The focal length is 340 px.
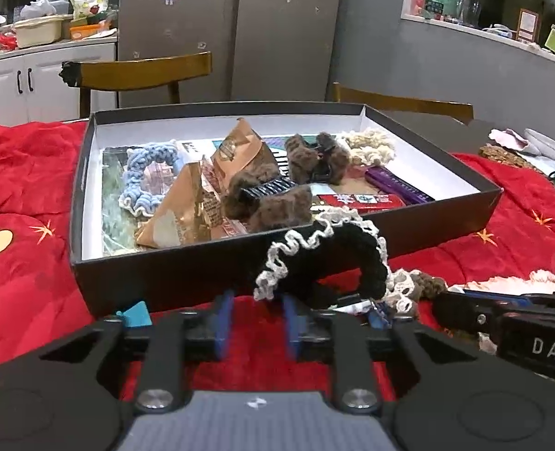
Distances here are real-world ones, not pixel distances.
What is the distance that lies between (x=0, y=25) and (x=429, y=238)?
84.49 inches

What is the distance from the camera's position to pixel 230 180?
0.738 feet

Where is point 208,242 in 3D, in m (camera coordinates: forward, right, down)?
(0.151, -0.030, 0.008)

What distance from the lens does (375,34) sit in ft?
4.126

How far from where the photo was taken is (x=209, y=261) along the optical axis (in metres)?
0.157

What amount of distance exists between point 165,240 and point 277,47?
1.358 m

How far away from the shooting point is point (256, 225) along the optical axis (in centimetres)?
20.4

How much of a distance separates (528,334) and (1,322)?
0.254 metres

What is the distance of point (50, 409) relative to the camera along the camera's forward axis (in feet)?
0.158

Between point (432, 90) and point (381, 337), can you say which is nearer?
point (381, 337)

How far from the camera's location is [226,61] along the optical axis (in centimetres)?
126.1

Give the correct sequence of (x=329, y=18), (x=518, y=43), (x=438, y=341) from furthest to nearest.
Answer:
(x=329, y=18) → (x=518, y=43) → (x=438, y=341)

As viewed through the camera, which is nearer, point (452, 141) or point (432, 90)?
point (452, 141)

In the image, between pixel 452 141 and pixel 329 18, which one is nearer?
pixel 452 141

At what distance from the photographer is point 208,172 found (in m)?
0.276

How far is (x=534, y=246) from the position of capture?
26.0cm

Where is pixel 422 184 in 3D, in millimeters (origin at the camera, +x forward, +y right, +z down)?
(317, 142, -39)

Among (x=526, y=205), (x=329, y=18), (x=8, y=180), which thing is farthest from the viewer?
(x=329, y=18)

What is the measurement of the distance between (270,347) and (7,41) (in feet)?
6.222

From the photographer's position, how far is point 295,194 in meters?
0.207

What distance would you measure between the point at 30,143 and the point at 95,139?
0.080 metres

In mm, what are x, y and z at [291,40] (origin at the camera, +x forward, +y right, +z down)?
(1320, 67, -782)

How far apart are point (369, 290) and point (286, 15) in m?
1.409
